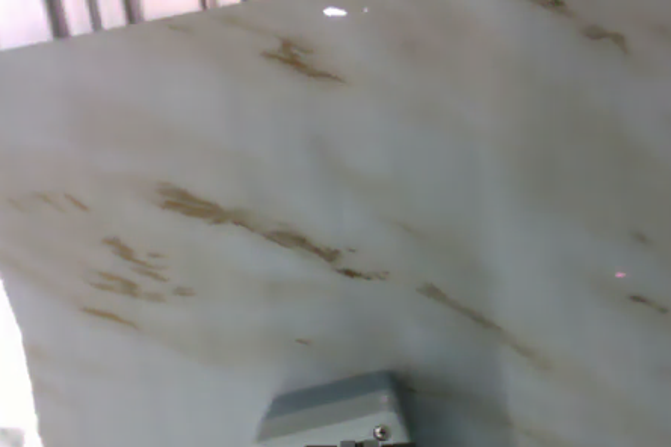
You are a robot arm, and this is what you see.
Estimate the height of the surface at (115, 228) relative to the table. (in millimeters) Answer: About 0 mm.
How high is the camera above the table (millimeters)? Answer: About 358 mm.
